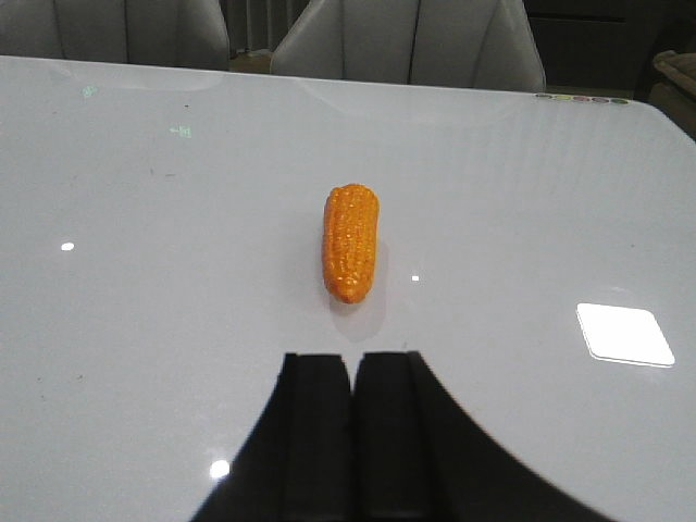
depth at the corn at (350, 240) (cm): 39.4
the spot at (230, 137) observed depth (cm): 65.6
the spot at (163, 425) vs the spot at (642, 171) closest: spot at (163, 425)
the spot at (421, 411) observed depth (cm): 9.3
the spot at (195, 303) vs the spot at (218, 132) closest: spot at (195, 303)
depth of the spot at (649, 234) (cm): 49.9
